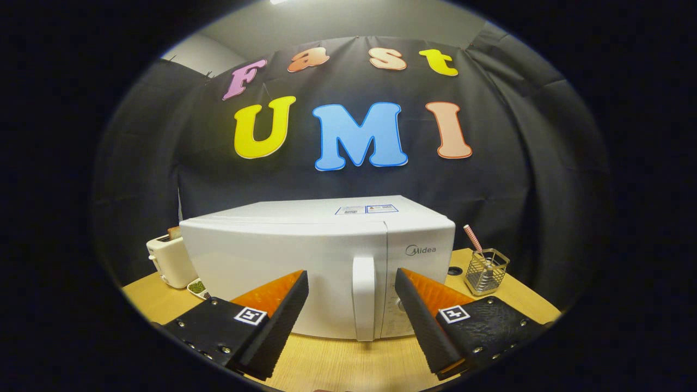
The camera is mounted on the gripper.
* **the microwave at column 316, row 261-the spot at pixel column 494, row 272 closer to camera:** microwave at column 316, row 261
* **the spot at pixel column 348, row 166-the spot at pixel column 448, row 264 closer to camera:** spot at pixel column 448, row 264
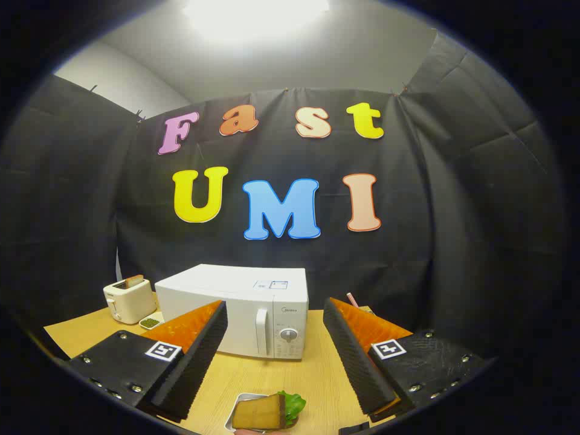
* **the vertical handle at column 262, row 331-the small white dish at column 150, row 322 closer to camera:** vertical handle
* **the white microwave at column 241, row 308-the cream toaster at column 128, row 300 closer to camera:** white microwave
